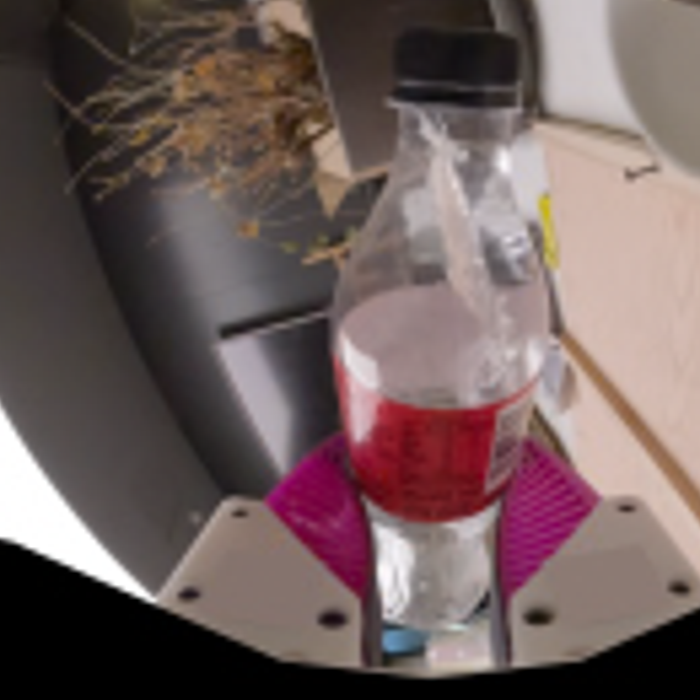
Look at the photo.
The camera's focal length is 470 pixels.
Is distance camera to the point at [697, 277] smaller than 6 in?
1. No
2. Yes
1
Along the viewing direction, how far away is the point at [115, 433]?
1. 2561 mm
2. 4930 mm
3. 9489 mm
1
